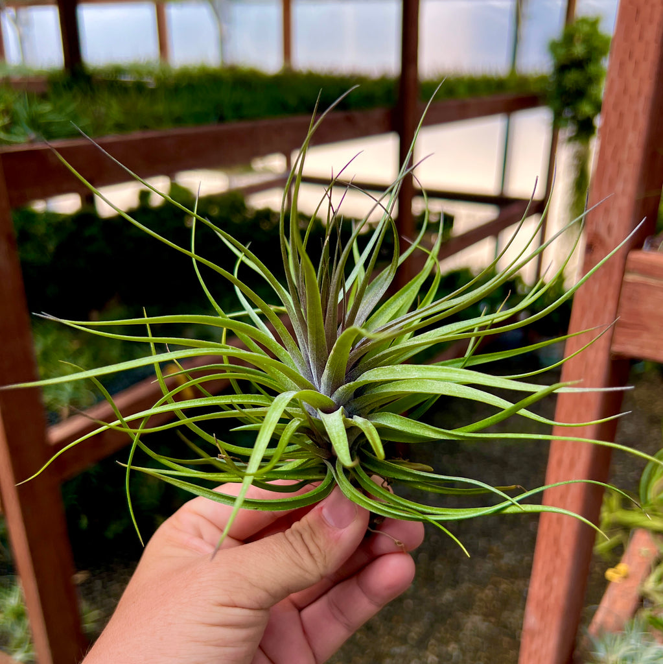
What's the camera depth reading for the plant rosette seen at (335, 367)? (in cm) A rough figure will do.
Approximately 31cm.
